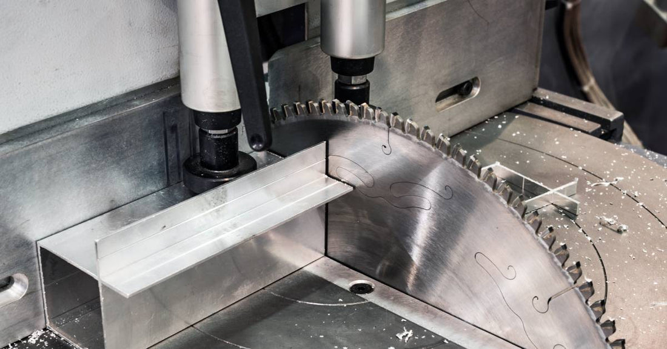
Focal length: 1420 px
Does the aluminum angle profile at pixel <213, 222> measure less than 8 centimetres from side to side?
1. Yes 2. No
1
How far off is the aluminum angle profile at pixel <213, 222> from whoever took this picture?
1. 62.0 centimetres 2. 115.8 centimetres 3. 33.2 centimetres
2
